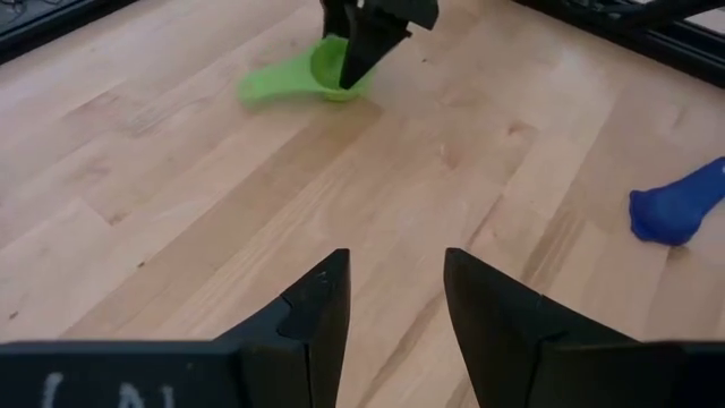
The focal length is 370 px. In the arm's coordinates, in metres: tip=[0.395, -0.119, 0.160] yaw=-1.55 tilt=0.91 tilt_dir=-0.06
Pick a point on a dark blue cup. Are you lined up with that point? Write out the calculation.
Dark blue cup: at (680, 204)
Going straight down, the gripper lands at: (358, 365)
Gap right in the picture ≈ 0.278 m
Gap up in the picture ≈ 0.127 m
Picture right, in the arm's axes = (cos(yaw), sin(yaw)) = (cos(-1.55), sin(-1.55)) = (0.021, -1.000)
Picture up, in the arm's axes = (-sin(yaw), cos(yaw)) = (1.000, 0.021)
Move = gap right × picture right + gap up × picture up = 0.278 × (0.021, -1.000) + 0.127 × (1.000, 0.021) = (0.133, -0.275) m
Target = tip + move = (0.395, -0.119) + (0.133, -0.275) = (0.528, -0.394) m
Length of the move = √(0.133² + (-0.275)²) = 0.305 m
Lined up (within 0.02 m)? 0.305 ≥ 0.02, so no
